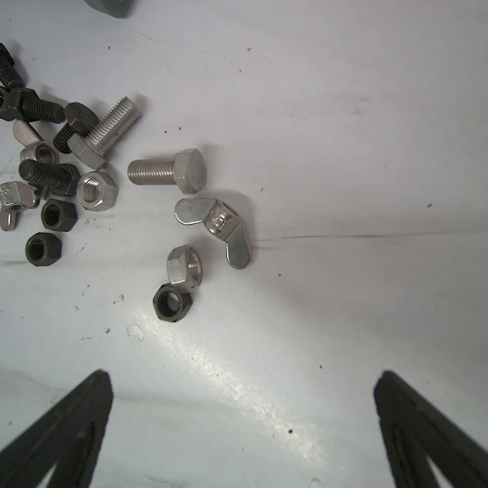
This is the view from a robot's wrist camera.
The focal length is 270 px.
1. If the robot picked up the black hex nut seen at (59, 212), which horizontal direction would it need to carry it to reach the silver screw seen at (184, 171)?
right
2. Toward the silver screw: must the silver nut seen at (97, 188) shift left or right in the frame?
right
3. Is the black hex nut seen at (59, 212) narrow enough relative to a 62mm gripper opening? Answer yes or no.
Yes.
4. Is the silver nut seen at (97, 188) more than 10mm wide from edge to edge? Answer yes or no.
Yes.
